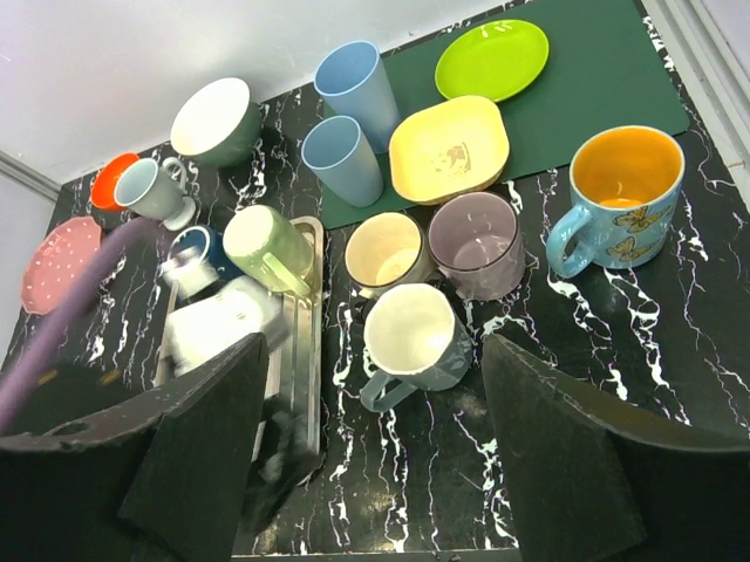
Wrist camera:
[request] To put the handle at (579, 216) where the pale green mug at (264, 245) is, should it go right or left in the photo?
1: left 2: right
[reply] 1
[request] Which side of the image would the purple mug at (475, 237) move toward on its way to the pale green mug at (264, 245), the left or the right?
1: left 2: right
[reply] 1
